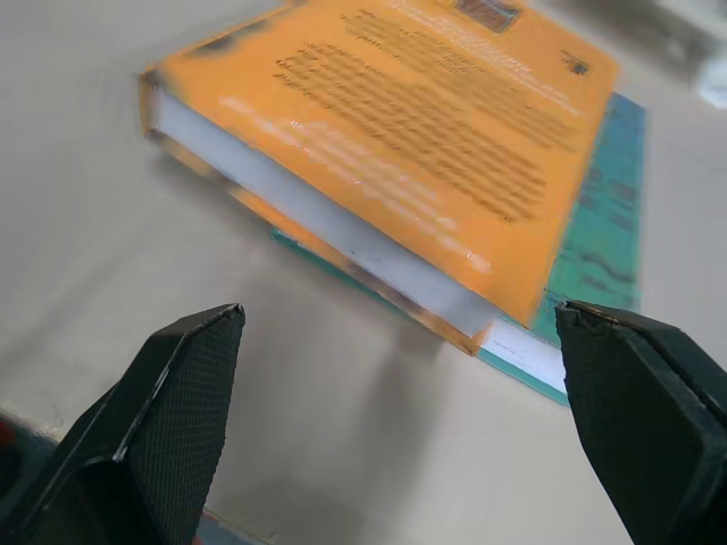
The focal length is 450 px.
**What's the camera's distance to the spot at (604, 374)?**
79 mm.

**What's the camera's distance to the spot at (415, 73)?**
209 mm.

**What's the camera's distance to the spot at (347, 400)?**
164 mm.

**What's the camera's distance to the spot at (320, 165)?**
157 mm.

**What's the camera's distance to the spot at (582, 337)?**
88 mm.

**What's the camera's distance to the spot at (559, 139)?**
210 mm.

